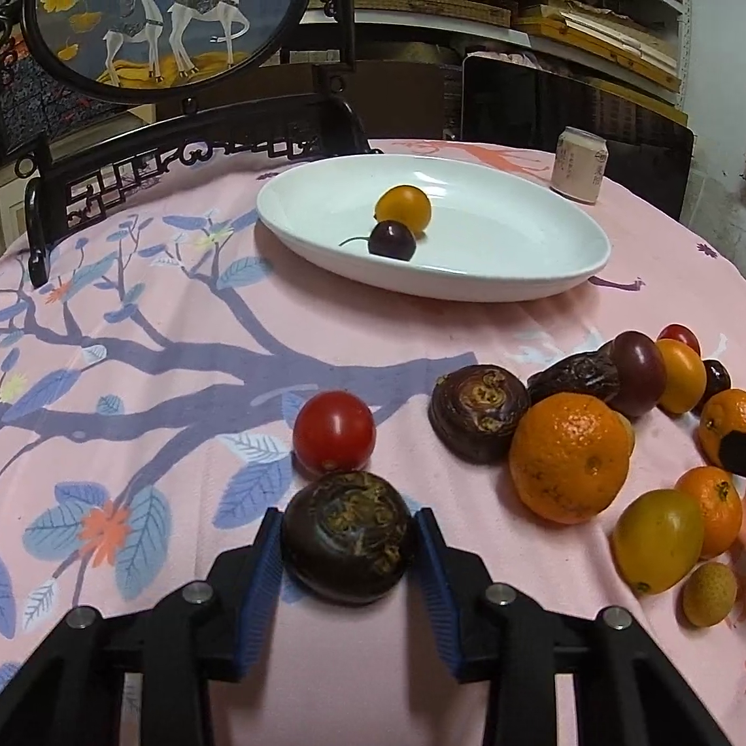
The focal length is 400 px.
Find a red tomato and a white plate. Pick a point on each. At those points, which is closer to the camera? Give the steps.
Red tomato: at (334, 432), depth: about 13.2 cm
White plate: at (501, 237), depth: about 27.2 cm
Comparison: 13.2 < 27.2
Closer: red tomato
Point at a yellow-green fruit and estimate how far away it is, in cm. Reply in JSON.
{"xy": [658, 538], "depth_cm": 9.7}
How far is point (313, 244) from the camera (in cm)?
18.9
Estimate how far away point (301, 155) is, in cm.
41.2
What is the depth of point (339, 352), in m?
0.19
